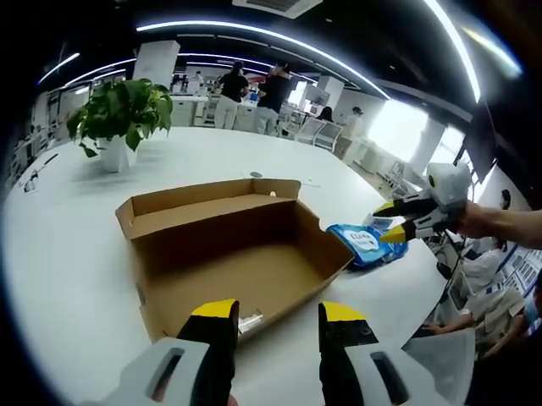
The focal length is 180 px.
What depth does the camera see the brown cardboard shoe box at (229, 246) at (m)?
approximately 0.297 m
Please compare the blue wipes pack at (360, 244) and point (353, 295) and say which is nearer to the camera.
point (353, 295)
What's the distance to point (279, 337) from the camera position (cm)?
approximately 21.5 cm
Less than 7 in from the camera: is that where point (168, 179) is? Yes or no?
no
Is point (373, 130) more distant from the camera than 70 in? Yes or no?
yes
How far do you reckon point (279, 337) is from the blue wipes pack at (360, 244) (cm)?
approximately 26.7 cm
